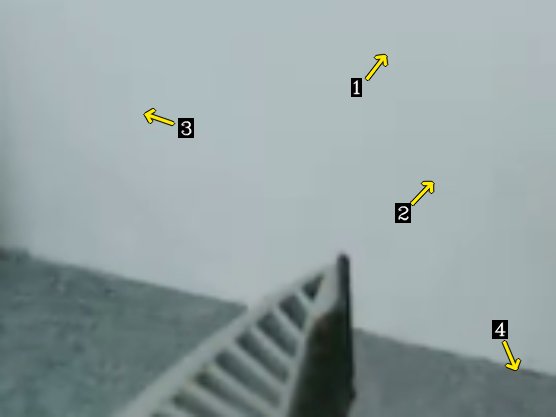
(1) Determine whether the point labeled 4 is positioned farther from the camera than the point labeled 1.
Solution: Yes.
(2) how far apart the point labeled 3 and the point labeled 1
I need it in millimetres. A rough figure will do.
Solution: Straight-line distance, the point labeled 3 to the point labeled 1: 139 mm.
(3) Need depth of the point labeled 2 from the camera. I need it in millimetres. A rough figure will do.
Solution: Looking through the camera, the point labeled 2 is about 492 mm away.
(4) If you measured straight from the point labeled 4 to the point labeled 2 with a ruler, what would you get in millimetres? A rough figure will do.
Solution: The direct distance between the point labeled 4 and the point labeled 2 works out to 140 mm.
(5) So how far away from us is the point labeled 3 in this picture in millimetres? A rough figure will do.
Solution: Judging by eye, the point labeled 3 is 515 mm from the camera.
